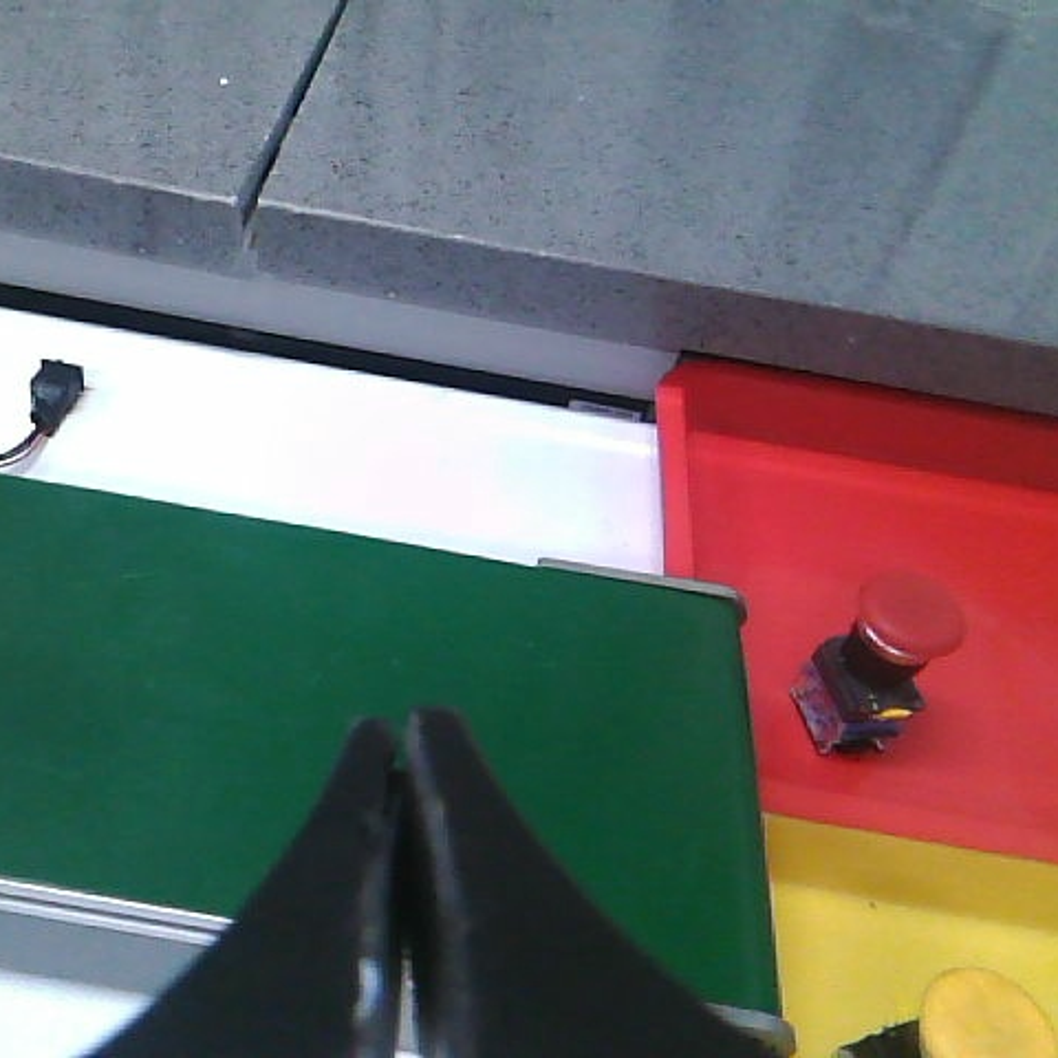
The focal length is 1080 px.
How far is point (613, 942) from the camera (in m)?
0.073
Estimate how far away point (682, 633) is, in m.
0.389
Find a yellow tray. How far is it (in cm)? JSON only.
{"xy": [884, 929], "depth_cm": 39.3}
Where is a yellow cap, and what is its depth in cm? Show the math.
Position in the image: (986, 1019)
Edges: (922, 1012), (1043, 1012)
Size in the image = 1043 - 922 = 121 px
Actual size ~ 3.3 cm
Distance from the camera = focal length * actual size / size in the image = 1080 * 3.3 / 121 = 29.5 cm
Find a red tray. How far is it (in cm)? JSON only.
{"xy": [931, 508], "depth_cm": 54.8}
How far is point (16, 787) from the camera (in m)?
0.323
